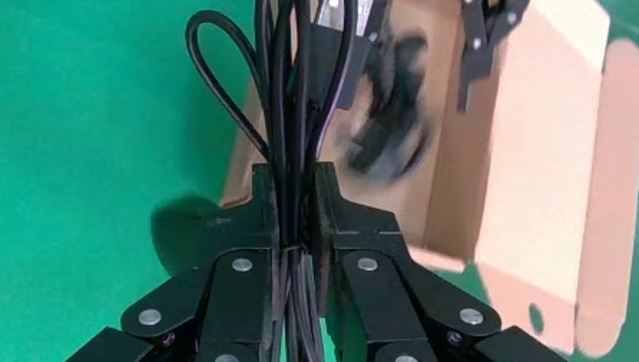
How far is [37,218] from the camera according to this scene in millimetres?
378

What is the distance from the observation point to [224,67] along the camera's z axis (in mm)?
447

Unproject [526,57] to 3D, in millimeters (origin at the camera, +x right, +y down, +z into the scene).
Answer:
(169, -102, 534)

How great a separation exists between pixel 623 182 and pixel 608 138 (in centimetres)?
4.5

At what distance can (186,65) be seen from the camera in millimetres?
436

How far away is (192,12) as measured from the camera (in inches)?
17.45

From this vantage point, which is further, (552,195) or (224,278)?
(552,195)

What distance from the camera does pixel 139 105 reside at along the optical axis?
41.7 centimetres

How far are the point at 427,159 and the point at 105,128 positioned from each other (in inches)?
10.16

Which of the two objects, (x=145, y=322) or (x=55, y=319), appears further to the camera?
(x=55, y=319)

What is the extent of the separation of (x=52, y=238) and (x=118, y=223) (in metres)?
0.043

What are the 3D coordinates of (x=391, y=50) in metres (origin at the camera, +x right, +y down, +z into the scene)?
(0.056, -0.105, 0.509)

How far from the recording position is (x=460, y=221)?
50.0 centimetres

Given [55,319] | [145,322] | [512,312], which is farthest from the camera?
[512,312]

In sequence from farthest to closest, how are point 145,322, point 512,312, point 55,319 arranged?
1. point 512,312
2. point 55,319
3. point 145,322

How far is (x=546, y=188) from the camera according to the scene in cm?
54.5

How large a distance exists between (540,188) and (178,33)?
32.2cm

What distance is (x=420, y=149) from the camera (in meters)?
0.518

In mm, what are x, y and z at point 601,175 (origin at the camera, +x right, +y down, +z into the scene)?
(259, -5, 608)

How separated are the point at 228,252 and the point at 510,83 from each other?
1.458 feet

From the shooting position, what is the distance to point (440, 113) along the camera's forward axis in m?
0.531

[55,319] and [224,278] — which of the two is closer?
[224,278]

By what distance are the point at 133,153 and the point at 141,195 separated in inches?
1.12
